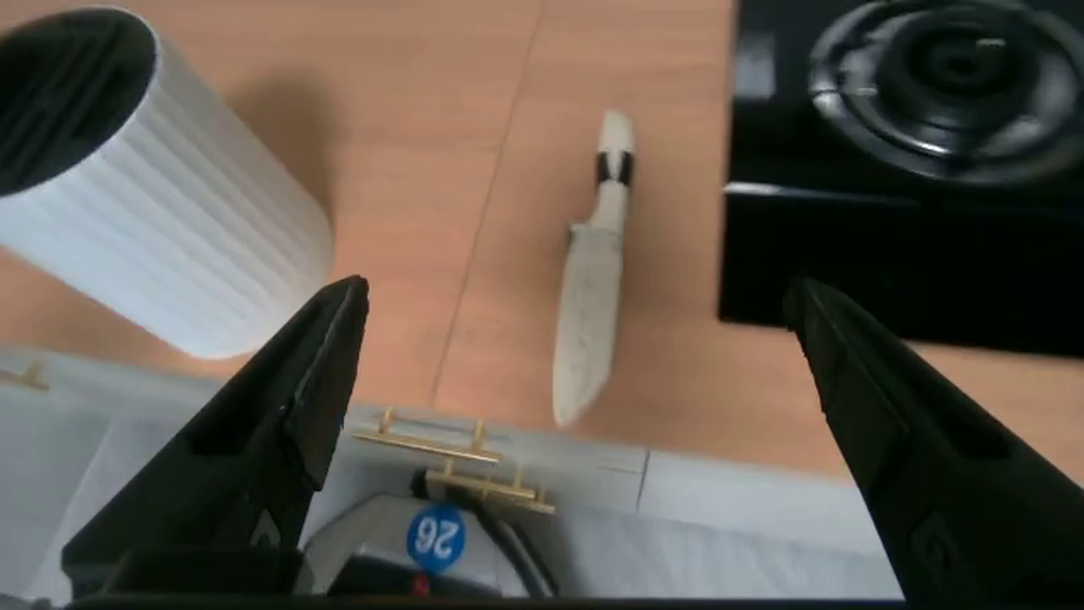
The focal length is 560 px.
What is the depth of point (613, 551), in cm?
104.3
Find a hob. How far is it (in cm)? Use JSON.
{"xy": [917, 170], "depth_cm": 43.3}
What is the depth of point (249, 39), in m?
0.616
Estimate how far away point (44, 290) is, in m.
0.496
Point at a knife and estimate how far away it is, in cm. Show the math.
Position in the image: (590, 270)
Endpoints: (566, 266), (622, 272)
Apparent size = sqrt((622 - 566)**2 + (272 - 266)**2) = 56 px
True size ~ 4.3 cm
Distance from the camera = focal length * true size / apparent size = 560 * 4.3 / 56 = 43.0 cm
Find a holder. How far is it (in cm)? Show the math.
Position in the image: (153, 202)
Endpoints: (50, 272), (221, 101)
Apparent size = sqrt((221 - 50)**2 + (272 - 101)**2) = 242 px
True size ~ 13.6 cm
Distance from the camera = focal length * true size / apparent size = 560 * 13.6 / 242 = 31.5 cm
